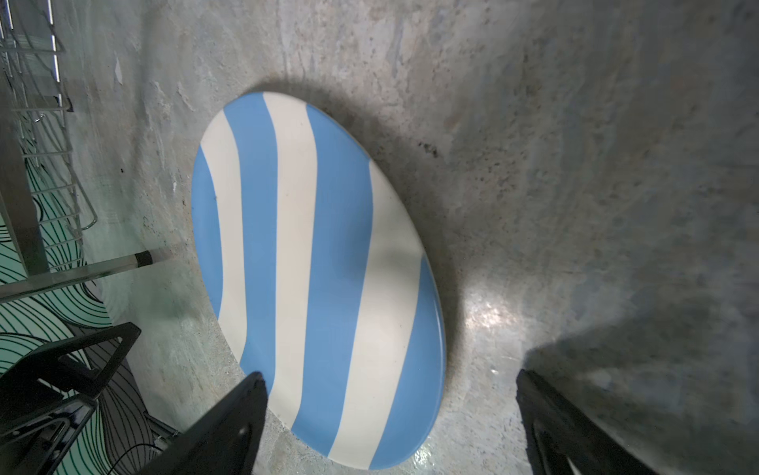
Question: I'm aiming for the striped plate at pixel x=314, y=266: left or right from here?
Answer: Left

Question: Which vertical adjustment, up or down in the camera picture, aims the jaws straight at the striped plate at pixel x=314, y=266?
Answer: Up

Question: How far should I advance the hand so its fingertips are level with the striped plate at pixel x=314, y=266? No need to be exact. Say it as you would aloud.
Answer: Fifty-five millimetres

